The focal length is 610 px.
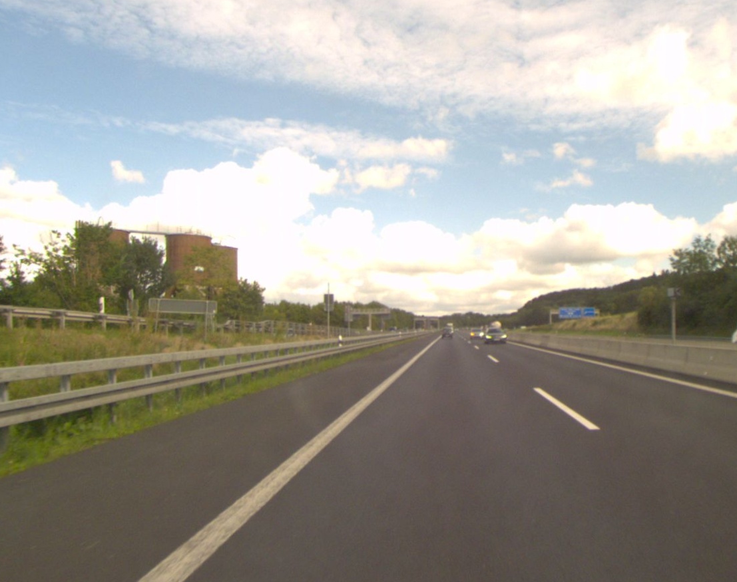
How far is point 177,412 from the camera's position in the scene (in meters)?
12.1

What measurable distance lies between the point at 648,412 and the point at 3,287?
137 ft

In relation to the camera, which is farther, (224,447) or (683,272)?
(683,272)

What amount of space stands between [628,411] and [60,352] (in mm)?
13669

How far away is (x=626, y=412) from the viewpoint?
10.5m

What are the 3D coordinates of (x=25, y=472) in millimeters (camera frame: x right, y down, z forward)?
(-4111, 2261, 7938)

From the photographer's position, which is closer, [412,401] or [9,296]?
[412,401]

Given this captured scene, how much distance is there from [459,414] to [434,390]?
4521mm

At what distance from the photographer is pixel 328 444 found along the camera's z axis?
29.2 ft

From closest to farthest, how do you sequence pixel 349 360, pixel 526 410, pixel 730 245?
1. pixel 526 410
2. pixel 349 360
3. pixel 730 245

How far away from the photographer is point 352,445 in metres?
8.71

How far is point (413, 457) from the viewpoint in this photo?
25.1 feet

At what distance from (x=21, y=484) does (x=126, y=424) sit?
10.5ft

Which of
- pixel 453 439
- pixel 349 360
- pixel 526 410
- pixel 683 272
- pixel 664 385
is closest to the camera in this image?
pixel 453 439

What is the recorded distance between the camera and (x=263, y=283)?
79.9m

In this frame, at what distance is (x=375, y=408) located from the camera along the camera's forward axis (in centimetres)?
1252

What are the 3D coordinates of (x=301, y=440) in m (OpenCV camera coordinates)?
(-0.94, 2.32, 9.35)

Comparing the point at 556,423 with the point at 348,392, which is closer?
the point at 556,423

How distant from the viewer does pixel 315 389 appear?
17.1 metres

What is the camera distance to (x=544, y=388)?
49.0 feet

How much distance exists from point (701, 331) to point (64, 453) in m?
64.3

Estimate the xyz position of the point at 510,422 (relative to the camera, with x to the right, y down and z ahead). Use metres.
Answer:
(2.52, 2.28, 10.06)

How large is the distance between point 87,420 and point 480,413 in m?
6.77
